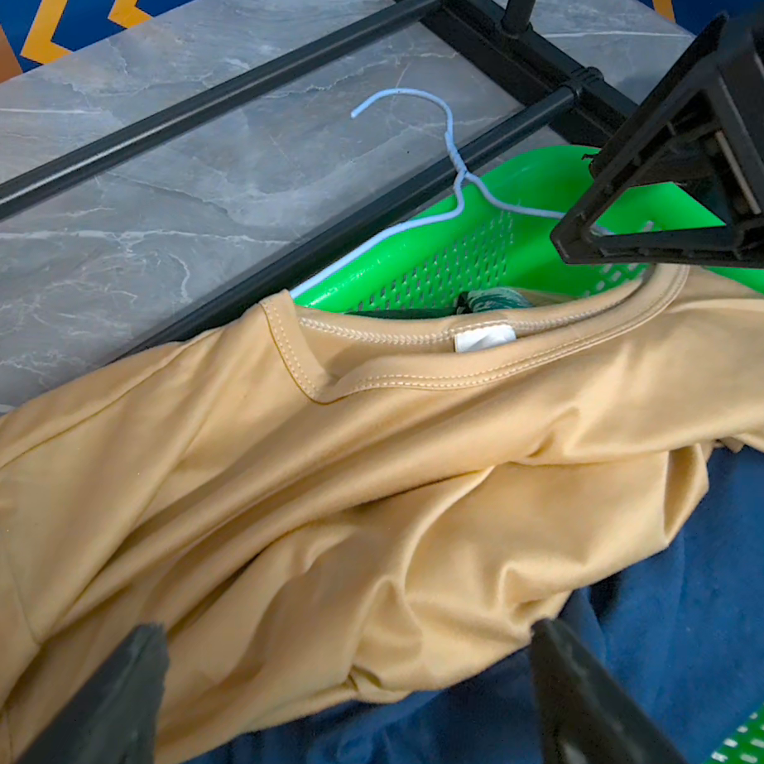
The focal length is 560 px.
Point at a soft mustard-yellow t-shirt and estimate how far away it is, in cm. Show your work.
Pixel: (316, 488)
Edges: (318, 312), (425, 689)
Apparent size = √((425 − 318)² + (689 − 312)²) = 392 px
True size ≈ 13.8 cm
Distance = focal length × true size / apparent size = 560 × 13.8 / 392 = 19.7 cm
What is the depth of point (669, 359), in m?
0.229
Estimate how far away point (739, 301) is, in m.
0.250
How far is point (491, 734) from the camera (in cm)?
16.4
